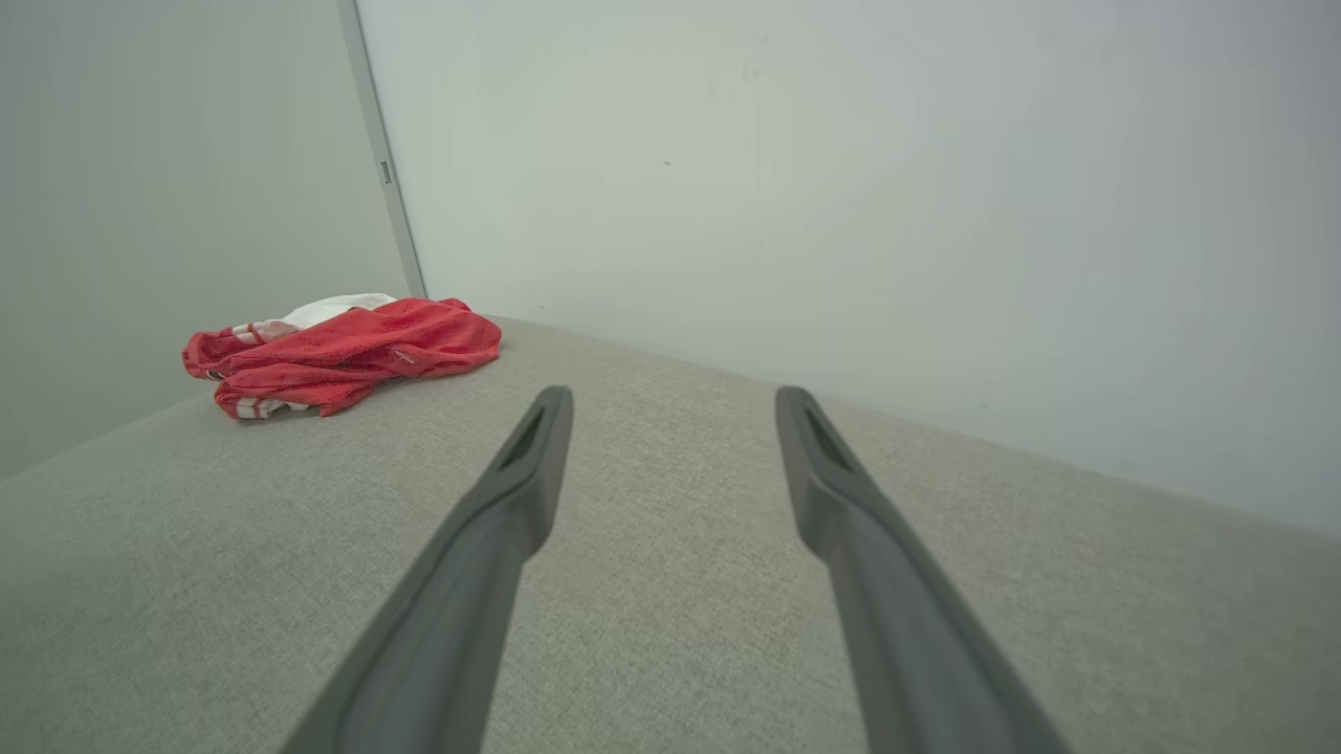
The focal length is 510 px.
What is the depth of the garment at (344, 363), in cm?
43.6
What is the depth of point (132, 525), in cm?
29.9
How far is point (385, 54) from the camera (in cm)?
83.8
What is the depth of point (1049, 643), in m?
0.205
